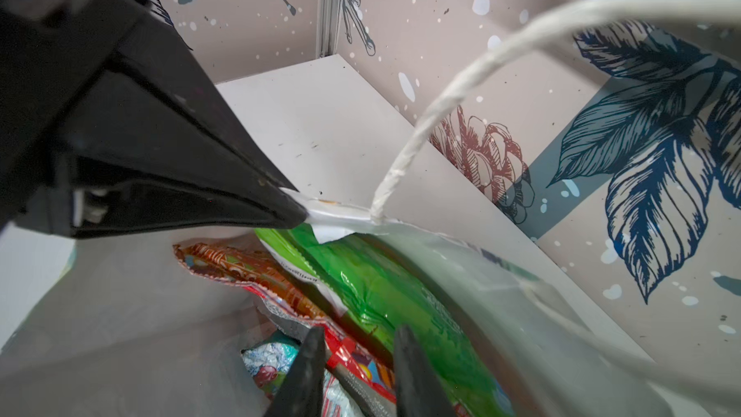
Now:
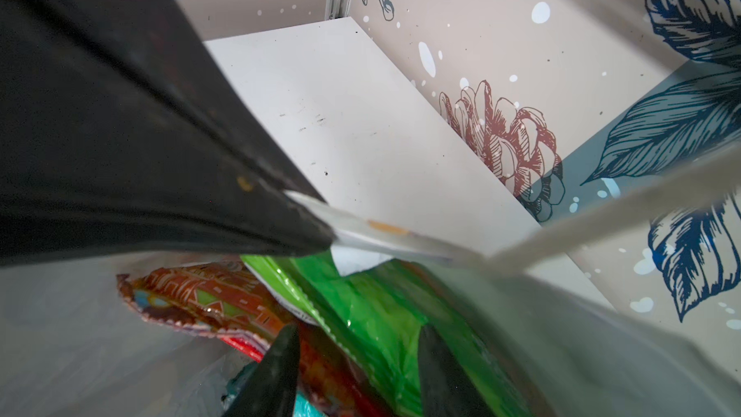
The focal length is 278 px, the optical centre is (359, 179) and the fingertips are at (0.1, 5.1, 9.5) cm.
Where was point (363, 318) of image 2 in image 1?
[339, 268]
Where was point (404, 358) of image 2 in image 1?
[366, 292]
